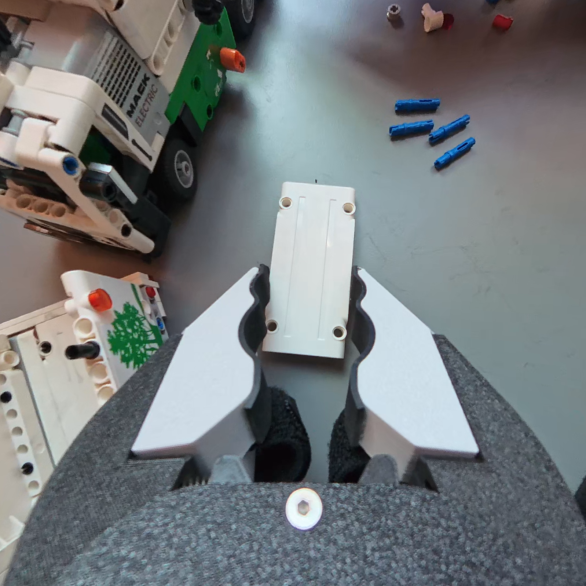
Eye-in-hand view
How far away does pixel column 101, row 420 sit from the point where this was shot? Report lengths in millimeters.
About 69 mm.

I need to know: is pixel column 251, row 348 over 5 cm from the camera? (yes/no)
Yes.

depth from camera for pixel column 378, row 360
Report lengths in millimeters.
About 83 mm.

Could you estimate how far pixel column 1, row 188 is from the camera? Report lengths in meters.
About 0.135 m.

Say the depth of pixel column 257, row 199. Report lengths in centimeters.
About 16.7 cm.

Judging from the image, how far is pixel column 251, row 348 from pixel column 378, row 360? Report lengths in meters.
About 0.043 m.

